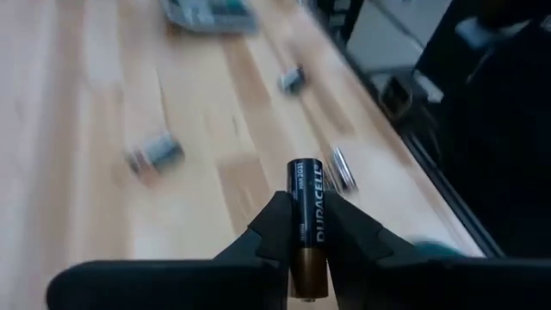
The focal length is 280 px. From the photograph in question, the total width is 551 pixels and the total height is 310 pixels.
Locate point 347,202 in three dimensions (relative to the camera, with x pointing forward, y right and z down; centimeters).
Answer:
(9.4, 2.3, 1.5)

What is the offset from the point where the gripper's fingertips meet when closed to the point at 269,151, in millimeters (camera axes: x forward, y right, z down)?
(205, -19, -26)

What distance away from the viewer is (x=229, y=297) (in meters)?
0.04

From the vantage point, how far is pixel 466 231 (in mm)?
294

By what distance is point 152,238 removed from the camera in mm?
243

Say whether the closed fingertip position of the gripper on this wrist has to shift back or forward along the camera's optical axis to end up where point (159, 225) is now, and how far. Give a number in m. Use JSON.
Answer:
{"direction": "forward", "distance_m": 0.141}

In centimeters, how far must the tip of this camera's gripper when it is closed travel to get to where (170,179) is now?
20.5

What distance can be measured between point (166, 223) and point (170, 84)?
0.19 meters

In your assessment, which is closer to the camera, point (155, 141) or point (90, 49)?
point (155, 141)

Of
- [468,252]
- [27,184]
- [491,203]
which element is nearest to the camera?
[27,184]

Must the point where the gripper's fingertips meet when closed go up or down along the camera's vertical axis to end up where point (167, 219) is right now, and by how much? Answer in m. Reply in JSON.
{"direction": "down", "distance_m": 0.037}

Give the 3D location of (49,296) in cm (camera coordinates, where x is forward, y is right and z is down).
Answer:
(3.6, -3.0, 1.8)

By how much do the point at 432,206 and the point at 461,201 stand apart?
0.04 metres

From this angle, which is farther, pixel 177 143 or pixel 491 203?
pixel 491 203

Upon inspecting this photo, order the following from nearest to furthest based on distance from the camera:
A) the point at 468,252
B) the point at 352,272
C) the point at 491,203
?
1. the point at 352,272
2. the point at 468,252
3. the point at 491,203

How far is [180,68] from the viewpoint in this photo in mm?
373

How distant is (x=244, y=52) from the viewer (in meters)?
0.41

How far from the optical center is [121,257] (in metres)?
0.23

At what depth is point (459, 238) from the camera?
11.32 inches

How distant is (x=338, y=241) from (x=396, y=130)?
322 mm

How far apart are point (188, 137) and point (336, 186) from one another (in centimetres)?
17.0

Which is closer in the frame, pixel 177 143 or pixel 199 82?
pixel 177 143

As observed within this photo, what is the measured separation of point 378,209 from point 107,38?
0.42 metres

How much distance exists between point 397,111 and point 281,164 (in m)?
0.17

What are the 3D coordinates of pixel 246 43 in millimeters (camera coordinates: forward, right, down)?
(426, -48, -176)

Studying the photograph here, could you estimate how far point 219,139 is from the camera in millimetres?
315

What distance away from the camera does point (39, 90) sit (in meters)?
0.32
